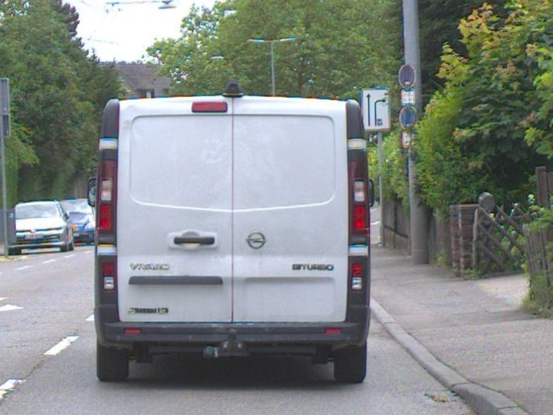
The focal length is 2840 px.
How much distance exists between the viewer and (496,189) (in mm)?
40428

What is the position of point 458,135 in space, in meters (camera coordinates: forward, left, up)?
(41.22, -2.63, 1.03)

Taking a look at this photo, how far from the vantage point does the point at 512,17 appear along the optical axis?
136 ft

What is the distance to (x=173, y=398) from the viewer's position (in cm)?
1787

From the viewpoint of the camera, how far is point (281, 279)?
18.1 m

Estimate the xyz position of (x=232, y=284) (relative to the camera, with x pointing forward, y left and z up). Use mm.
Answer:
(18114, 281, -491)

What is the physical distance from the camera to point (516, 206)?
3692 centimetres

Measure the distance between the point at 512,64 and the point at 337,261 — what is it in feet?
75.6

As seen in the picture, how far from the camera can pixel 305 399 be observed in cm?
1786

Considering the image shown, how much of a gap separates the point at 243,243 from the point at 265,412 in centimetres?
159

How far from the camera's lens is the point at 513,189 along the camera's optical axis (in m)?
40.5

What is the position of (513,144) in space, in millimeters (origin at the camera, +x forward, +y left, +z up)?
(40381, -3375, 884)

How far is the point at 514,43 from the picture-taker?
1602 inches

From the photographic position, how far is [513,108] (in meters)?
40.3
